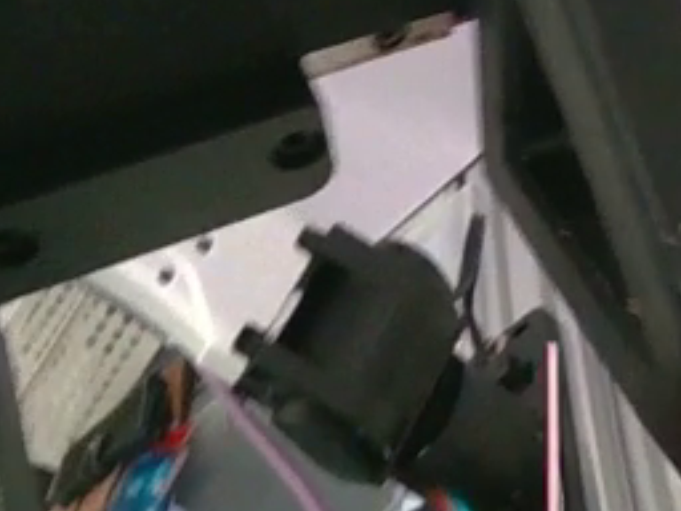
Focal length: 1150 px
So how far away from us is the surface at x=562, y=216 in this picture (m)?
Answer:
~0.141 m
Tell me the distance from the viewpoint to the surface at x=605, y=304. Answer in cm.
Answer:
~12.8 cm
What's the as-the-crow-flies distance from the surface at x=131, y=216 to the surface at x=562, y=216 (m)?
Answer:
~0.057 m
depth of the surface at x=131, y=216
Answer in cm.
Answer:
~15.8 cm
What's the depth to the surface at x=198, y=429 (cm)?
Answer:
~87.6 cm
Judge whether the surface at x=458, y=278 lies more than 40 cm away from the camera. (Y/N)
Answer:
Y
